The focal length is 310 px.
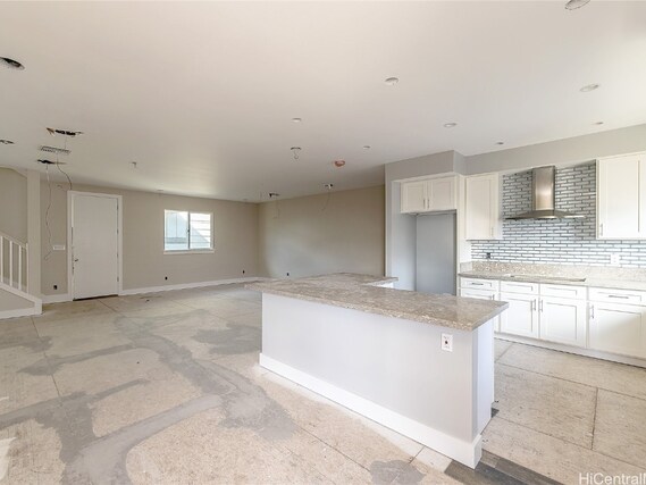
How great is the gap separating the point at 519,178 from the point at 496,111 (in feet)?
6.00

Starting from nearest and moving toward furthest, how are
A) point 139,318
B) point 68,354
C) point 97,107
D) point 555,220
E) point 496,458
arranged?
1. point 496,458
2. point 97,107
3. point 68,354
4. point 555,220
5. point 139,318

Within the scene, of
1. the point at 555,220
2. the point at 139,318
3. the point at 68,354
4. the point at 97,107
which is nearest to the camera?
the point at 97,107

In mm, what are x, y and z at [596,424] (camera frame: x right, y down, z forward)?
(2010, 1340, 2357)

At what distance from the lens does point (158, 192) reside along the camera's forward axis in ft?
25.2

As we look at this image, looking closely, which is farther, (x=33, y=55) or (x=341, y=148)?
(x=341, y=148)

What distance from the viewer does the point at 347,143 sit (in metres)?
4.01

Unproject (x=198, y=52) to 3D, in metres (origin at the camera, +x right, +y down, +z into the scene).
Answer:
(-0.84, -1.27, 2.00)

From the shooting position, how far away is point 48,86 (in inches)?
94.6

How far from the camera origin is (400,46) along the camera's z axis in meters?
2.00

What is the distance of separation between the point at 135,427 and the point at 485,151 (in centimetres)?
501

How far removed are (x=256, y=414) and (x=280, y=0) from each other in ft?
9.01

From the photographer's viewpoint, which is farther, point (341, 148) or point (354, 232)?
point (354, 232)

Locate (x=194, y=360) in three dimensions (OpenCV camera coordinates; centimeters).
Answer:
(-146, 134, 340)

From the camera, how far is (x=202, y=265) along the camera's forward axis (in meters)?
8.78

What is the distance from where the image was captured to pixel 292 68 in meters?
2.23

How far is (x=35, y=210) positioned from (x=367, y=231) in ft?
21.7

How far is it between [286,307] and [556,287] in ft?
10.6

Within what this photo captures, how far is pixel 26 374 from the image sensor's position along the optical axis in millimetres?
2977

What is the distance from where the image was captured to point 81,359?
337cm

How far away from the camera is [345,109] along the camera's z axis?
2.96 metres

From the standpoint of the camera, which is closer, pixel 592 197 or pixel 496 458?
pixel 496 458

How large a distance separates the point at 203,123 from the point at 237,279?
23.0 ft
